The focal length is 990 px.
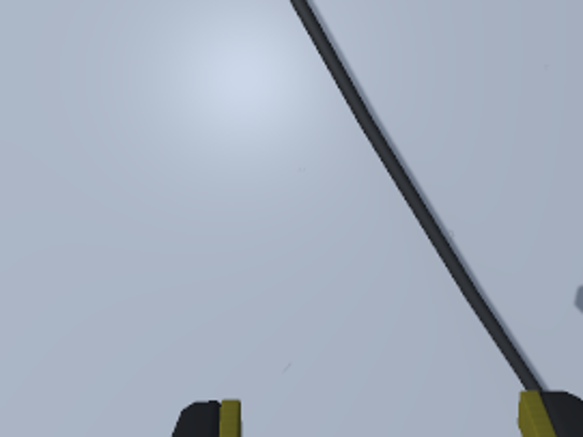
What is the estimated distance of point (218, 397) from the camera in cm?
22.6

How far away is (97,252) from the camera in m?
0.22

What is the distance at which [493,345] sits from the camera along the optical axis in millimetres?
235

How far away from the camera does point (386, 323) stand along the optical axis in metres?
0.23
